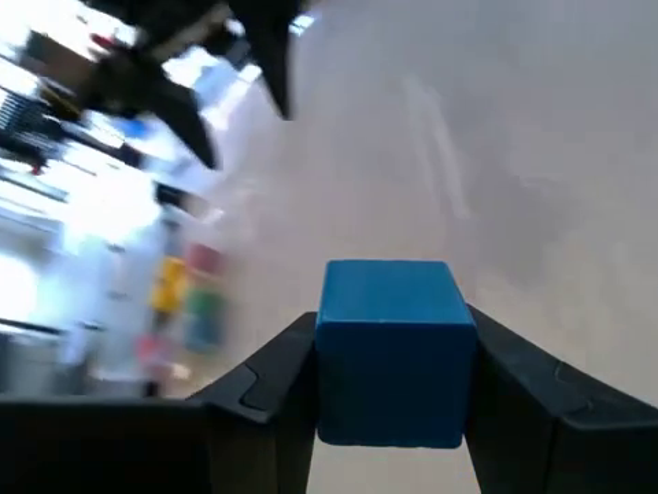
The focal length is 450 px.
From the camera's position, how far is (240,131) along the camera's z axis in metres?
0.681

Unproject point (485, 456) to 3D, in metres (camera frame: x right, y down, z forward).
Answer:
(0.028, 0.038, 0.080)

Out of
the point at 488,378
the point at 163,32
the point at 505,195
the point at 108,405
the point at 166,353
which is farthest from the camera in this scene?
the point at 166,353

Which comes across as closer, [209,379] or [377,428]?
[377,428]

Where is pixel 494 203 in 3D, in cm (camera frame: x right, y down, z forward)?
(12.2, -3.2, 33.0)

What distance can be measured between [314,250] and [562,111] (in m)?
0.249

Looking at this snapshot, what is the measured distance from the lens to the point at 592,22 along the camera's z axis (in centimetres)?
32.8

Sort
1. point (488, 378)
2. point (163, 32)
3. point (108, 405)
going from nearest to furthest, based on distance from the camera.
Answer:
point (108, 405)
point (488, 378)
point (163, 32)

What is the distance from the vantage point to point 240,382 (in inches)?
2.60

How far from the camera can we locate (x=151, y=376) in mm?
491

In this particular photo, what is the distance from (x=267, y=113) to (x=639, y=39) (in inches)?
17.90

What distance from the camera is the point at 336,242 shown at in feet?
1.428

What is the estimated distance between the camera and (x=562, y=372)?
6.9 cm

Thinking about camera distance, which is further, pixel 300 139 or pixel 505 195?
pixel 300 139

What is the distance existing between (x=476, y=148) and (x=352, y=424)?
317 millimetres

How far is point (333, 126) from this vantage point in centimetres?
51.3

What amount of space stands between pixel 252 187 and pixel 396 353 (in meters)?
0.529

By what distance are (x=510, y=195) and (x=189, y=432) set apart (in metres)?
0.325

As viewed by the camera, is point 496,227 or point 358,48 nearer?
point 496,227

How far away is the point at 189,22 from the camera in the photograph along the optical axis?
0.841 feet

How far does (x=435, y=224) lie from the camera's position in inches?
14.17

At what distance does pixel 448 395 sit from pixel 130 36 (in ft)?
0.899

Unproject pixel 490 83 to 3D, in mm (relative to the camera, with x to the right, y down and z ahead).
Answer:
(136, -138, 375)
